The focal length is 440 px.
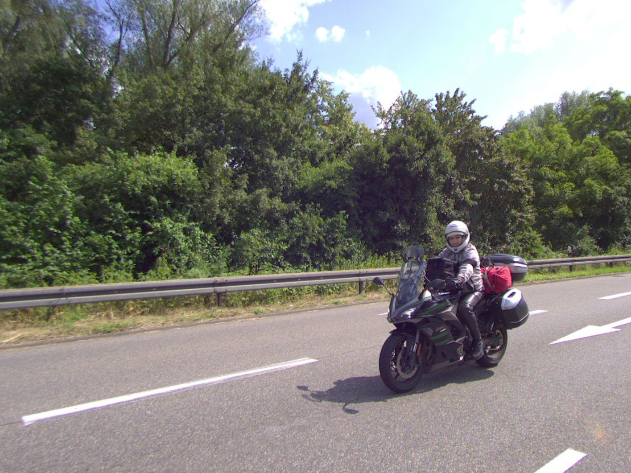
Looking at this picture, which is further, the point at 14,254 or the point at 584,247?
the point at 584,247

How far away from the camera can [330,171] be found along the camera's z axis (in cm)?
1681

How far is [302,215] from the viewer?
1560 cm

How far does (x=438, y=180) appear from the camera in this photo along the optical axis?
18.2m

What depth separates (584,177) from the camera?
30753 millimetres

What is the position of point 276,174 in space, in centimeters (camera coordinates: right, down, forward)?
(-150, -231, 1711)

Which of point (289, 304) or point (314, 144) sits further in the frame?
point (314, 144)

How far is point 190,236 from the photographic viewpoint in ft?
42.9

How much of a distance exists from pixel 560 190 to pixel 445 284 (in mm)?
26935

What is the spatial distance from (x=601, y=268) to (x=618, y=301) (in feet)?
36.1

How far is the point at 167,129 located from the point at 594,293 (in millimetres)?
16302

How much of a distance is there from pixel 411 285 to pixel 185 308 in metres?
5.93

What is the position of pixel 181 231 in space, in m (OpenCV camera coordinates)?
(-3.92, -0.16, 13.18)

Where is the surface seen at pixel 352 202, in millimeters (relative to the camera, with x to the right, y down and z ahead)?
(1339, -1167, 15843)

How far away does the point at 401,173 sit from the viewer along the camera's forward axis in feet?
56.1

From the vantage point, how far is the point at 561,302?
1028 cm

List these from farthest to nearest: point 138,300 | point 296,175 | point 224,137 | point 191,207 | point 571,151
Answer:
point 571,151 > point 296,175 > point 224,137 > point 191,207 > point 138,300

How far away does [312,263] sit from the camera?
1507cm

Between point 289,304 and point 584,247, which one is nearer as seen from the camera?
point 289,304

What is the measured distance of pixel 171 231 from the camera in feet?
40.4

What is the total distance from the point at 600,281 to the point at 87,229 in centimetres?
1670

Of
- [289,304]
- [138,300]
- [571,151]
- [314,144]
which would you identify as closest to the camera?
[138,300]

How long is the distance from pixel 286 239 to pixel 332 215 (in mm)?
2328
